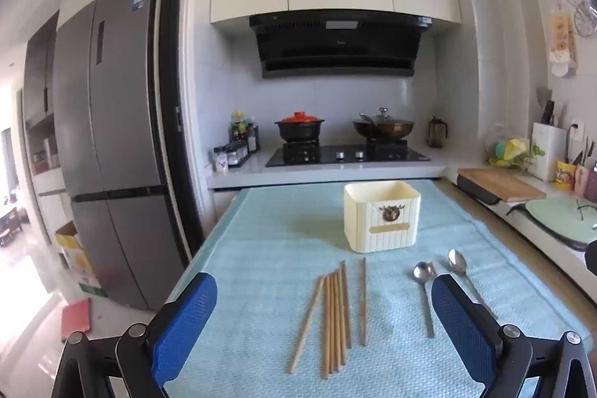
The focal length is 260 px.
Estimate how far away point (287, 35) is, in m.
1.121
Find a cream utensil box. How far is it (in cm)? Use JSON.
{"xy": [381, 213], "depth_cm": 53.7}
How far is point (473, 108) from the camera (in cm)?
106.0
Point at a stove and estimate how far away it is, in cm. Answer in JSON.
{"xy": [374, 151], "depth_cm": 123.9}
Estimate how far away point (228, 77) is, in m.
1.270
